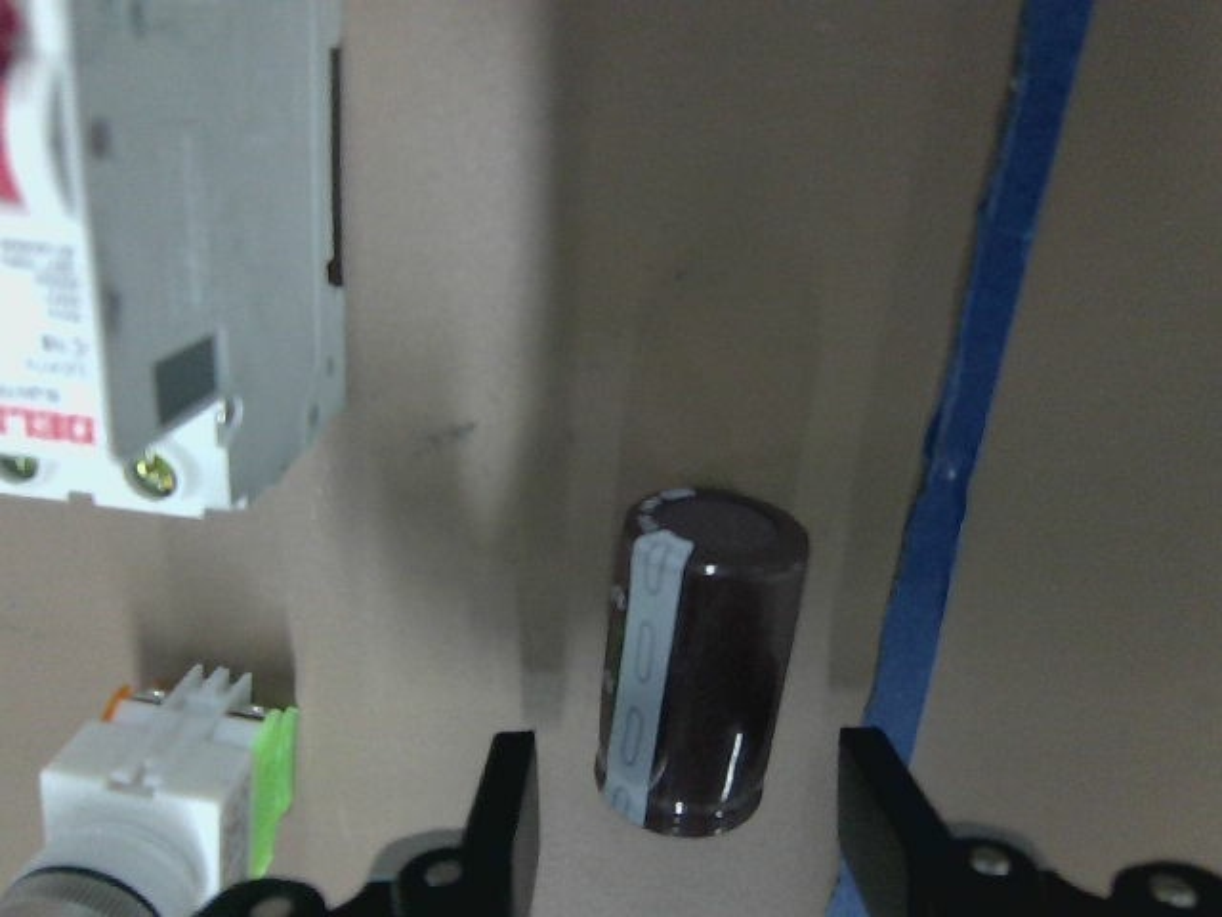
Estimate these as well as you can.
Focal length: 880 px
Does the capacitor @ column 711, row 562 fit in 0.06m of space side to side?
Answer: yes
I need the length of the capacitor @ column 711, row 562.
Answer: 0.058m
In this picture, how far from the camera is the capacitor @ column 711, row 562?
Answer: 0.133m
